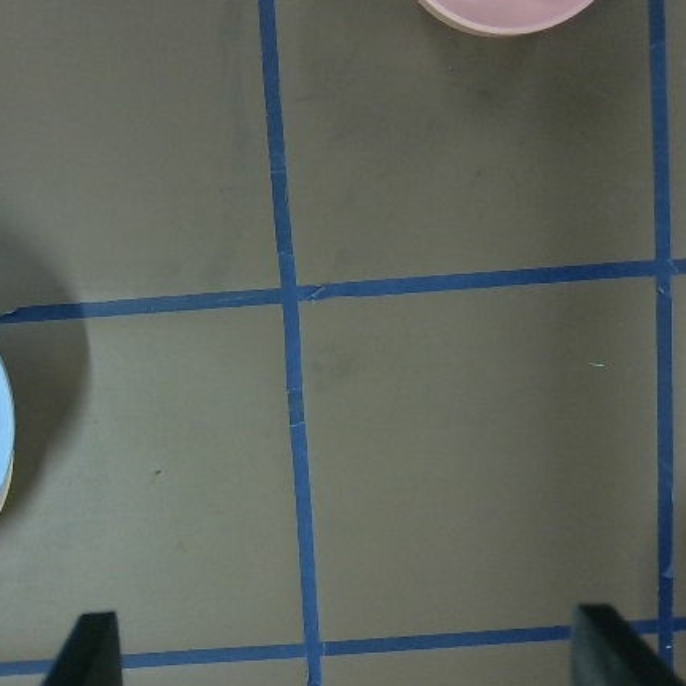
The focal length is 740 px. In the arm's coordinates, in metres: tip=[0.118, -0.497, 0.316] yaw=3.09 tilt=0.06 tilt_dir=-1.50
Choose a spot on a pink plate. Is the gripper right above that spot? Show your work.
Pink plate: at (494, 7)
Spot straight below the gripper: (310, 422)
Error right in the image ≈ 0.114 m
Error up in the image ≈ 0.251 m
Image right, in the arm's axes = (cos(yaw), sin(yaw)) = (cos(3.09), sin(3.09)) = (-0.999, 0.052)
Image up, in the arm's axes = (-sin(yaw), cos(yaw)) = (-0.052, -0.999)
Move = error right · image right + error up · image up = 0.114 · (-0.999, 0.052) + 0.251 · (-0.052, -0.999) = (-0.127, -0.245) m
Goal = tip + move = (0.118, -0.497) + (-0.127, -0.245) = (-0.009, -0.742) m
Distance to move = √((-0.127)² + (-0.245)²) = 0.276 m
Lined up (within 0.02 m)? 0.276 ≥ 0.02, so no
